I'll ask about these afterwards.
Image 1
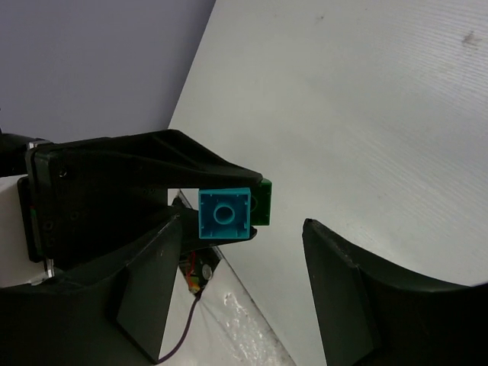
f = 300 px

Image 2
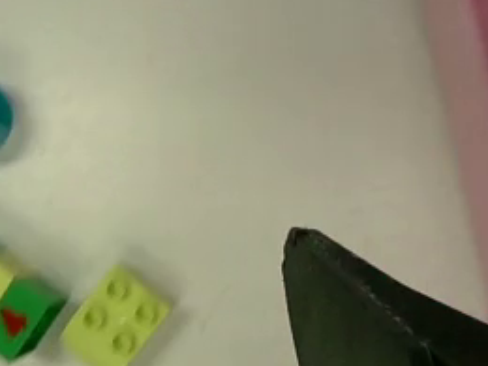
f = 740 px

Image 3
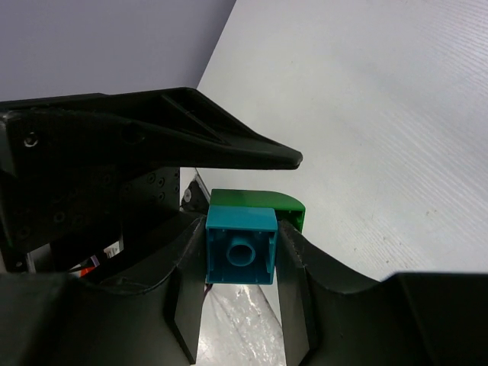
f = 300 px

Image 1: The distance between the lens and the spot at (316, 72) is 41.9 centimeters.
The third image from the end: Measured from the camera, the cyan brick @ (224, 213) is 18.8 centimeters away.
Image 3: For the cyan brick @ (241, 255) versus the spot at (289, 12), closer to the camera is the cyan brick @ (241, 255).
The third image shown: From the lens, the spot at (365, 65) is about 35.9 centimeters away.
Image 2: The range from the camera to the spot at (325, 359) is 12.3 centimeters.
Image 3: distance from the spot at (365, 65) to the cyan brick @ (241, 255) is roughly 32.2 centimeters
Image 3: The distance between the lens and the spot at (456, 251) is 27.7 centimeters.
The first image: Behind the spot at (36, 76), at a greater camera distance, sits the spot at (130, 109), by 13.6 centimeters.
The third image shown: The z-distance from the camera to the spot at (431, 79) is 30.3 centimeters.
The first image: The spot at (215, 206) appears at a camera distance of 18.4 centimeters.
